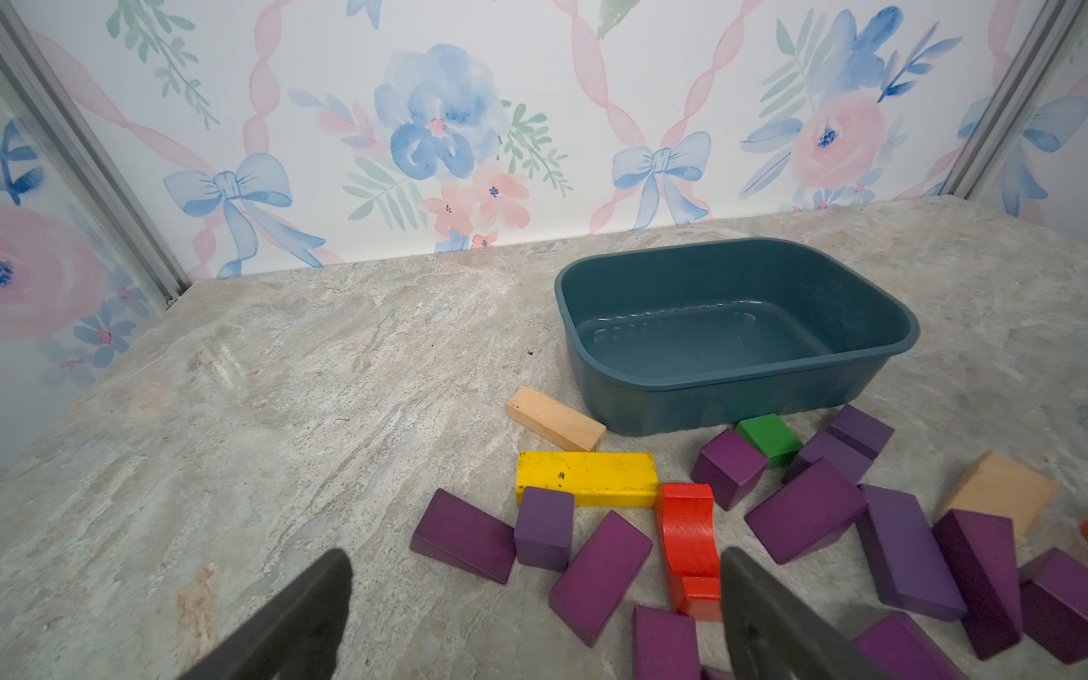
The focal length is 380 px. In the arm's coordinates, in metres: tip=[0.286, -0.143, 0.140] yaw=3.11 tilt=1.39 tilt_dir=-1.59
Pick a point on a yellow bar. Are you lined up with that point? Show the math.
Yellow bar: pixel (585, 479)
Where the gripper would land if it went straight down: below the picture
Offset right in the picture ≈ 0.026 m
Offset up in the picture ≈ 0.099 m
Picture right, in the arm's axes = (cos(yaw), sin(yaw)) = (cos(3.11), sin(3.11)) = (-1.000, 0.032)
Picture up, in the arm's axes = (-sin(yaw), cos(yaw)) = (-0.032, -1.000)
Move = offset right × picture right + offset up × picture up = 0.026 × (-1.000, 0.032) + 0.099 × (-0.032, -1.000) = (-0.029, -0.098) m
New position = tip + move = (0.286, -0.143) + (-0.029, -0.098) = (0.257, -0.241) m
Distance to move = √((-0.029)² + (-0.098)²) = 0.102 m
Lined up (within 0.02 m)? 0.102 ≥ 0.02, so no
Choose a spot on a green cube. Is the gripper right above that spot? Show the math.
Green cube: pixel (768, 439)
Where the gripper would land if it went straight down: below the picture
Offset right in the picture ≈ 0.150 m
Offset up in the picture ≈ 0.122 m
Picture right, in the arm's axes = (cos(yaw), sin(yaw)) = (cos(3.11), sin(3.11)) = (-1.000, 0.032)
Picture up, in the arm's axes = (-sin(yaw), cos(yaw)) = (-0.032, -1.000)
Move = offset right × picture right + offset up × picture up = 0.150 × (-1.000, 0.032) + 0.122 × (-0.032, -1.000) = (-0.154, -0.117) m
New position = tip + move = (0.286, -0.143) + (-0.154, -0.117) = (0.132, -0.260) m
Distance to move = √((-0.154)² + (-0.117)²) = 0.193 m
Lined up (within 0.02 m)? 0.193 ≥ 0.02, so no
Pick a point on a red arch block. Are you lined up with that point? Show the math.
Red arch block: pixel (685, 530)
Where the gripper would land if it went straight down: below the picture
Offset right in the picture ≈ 0.079 m
Offset up in the picture ≈ 0.066 m
Picture right, in the arm's axes = (cos(yaw), sin(yaw)) = (cos(3.11), sin(3.11)) = (-1.000, 0.032)
Picture up, in the arm's axes = (-sin(yaw), cos(yaw)) = (-0.032, -1.000)
Move = offset right × picture right + offset up × picture up = 0.079 × (-1.000, 0.032) + 0.066 × (-0.032, -1.000) = (-0.081, -0.063) m
New position = tip + move = (0.286, -0.143) + (-0.081, -0.063) = (0.205, -0.206) m
Distance to move = √((-0.081)² + (-0.063)²) = 0.103 m
Lined up (within 0.02 m)? 0.103 ≥ 0.02, so no
